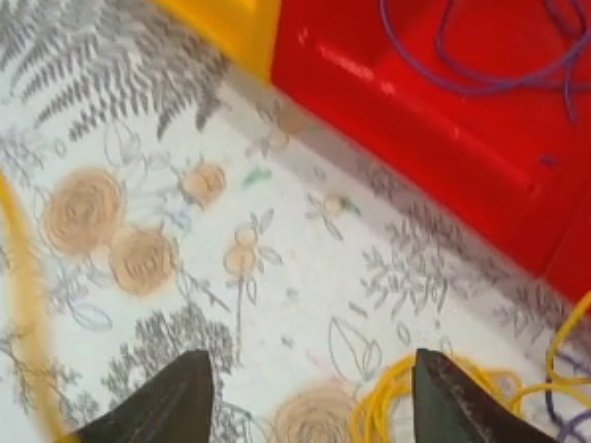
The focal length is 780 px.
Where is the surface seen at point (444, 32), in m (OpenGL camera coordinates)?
(0.057, 0.072, -0.297)

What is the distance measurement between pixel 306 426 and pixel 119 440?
175 millimetres

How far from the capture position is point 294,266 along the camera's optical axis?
28.9cm

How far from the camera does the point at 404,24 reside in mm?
299

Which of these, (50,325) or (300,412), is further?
(50,325)

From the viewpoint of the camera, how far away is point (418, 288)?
0.269 meters

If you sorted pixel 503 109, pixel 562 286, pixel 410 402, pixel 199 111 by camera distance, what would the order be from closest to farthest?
pixel 562 286 → pixel 410 402 → pixel 503 109 → pixel 199 111

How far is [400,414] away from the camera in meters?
0.255

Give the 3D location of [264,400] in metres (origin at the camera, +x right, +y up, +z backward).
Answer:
(-0.011, -0.064, -0.273)

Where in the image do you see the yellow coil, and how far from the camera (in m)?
(381,442), 0.252 m

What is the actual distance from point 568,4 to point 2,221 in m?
0.250

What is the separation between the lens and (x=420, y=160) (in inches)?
9.75

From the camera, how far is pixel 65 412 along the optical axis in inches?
11.76

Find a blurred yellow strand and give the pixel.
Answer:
(24, 284)

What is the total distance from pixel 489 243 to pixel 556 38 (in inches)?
3.69

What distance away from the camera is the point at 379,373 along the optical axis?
0.263 metres

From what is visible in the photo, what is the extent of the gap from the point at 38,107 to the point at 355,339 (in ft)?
0.631

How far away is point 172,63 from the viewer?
13.59 inches

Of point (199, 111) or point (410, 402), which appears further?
point (199, 111)
